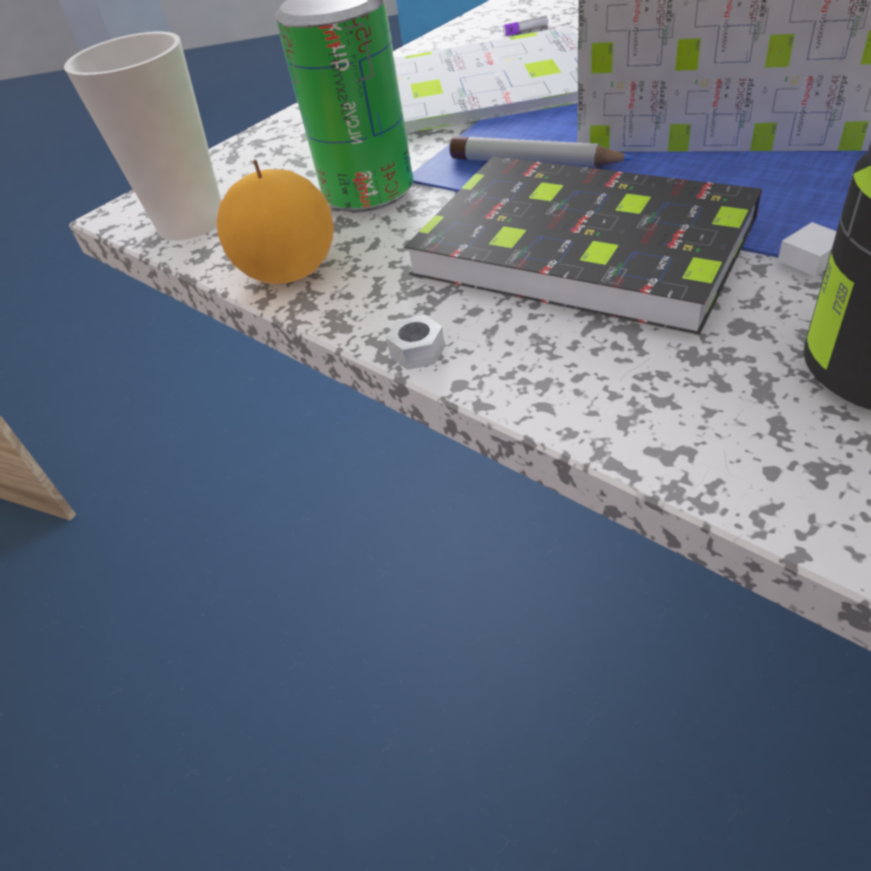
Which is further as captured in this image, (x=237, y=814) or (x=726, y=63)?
(x=237, y=814)

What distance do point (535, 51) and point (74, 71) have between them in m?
0.387

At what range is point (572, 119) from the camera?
55.8cm

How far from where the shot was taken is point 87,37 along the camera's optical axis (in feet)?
7.542

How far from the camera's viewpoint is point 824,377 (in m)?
0.322

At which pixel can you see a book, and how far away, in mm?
[489,79], 612 mm

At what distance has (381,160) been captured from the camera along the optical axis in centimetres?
47.5

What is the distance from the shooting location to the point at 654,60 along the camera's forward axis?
0.463 m

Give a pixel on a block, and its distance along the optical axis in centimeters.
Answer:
(807, 249), 38.2 centimeters

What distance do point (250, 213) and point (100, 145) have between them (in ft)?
7.975

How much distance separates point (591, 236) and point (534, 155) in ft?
0.429

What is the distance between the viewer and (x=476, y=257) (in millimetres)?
405

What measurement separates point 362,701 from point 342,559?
0.762 feet

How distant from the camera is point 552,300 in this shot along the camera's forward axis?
398mm

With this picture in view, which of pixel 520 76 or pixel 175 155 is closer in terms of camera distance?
pixel 175 155

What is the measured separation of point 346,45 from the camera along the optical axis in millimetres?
423

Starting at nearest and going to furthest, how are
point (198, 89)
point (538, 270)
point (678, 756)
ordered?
point (538, 270)
point (678, 756)
point (198, 89)

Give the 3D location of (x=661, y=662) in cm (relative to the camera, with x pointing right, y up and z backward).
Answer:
(28.9, -29.0, -93.9)

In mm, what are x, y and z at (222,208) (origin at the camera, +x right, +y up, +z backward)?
(-122, 130, -419)
